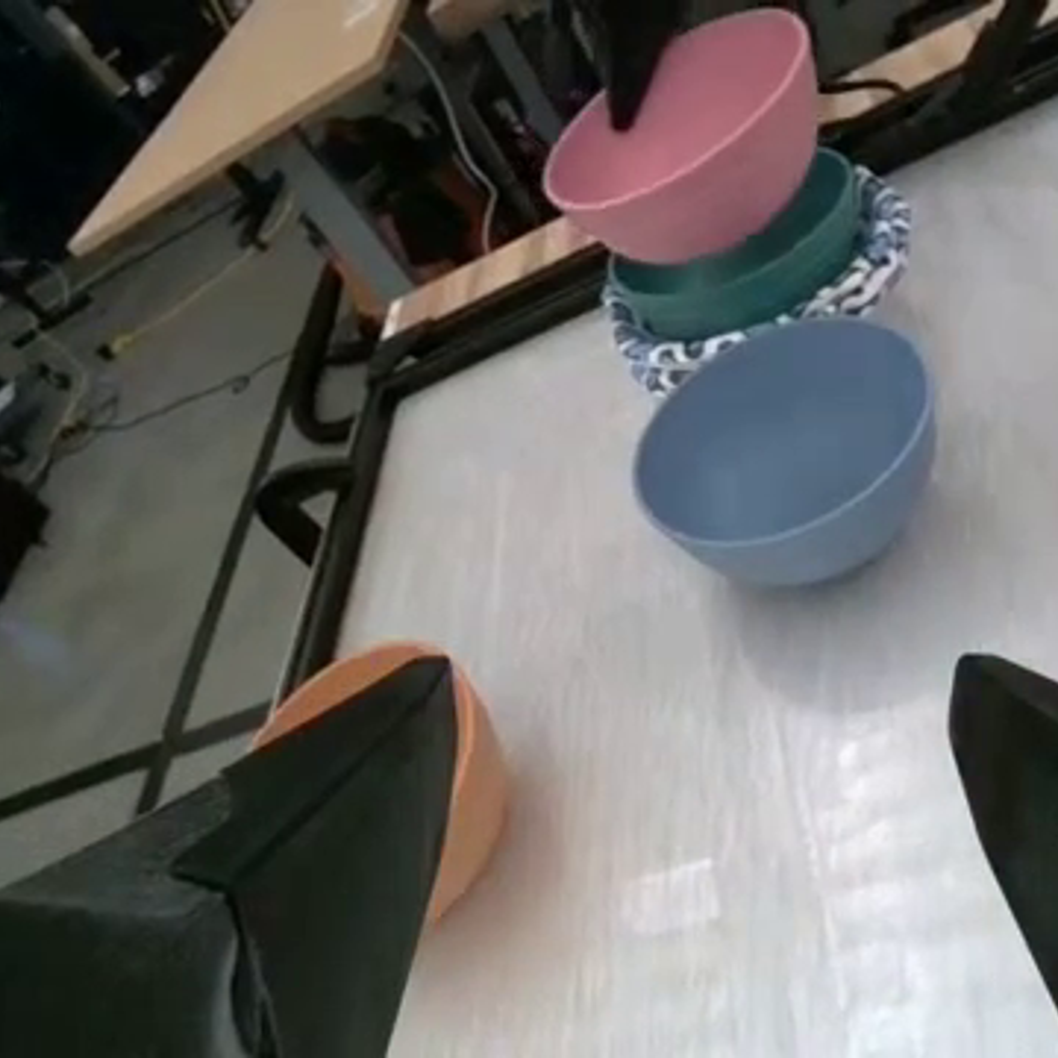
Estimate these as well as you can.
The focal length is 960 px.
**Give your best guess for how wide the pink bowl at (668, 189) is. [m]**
It measures about 0.137 m.

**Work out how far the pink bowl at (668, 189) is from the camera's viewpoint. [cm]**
Maybe 46.1 cm.

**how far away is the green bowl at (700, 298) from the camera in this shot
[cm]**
Looks like 51.6 cm.

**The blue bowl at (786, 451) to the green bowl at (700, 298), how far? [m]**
Roughly 0.095 m in a straight line.

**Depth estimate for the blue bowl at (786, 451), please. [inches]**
19.9 in from the camera.

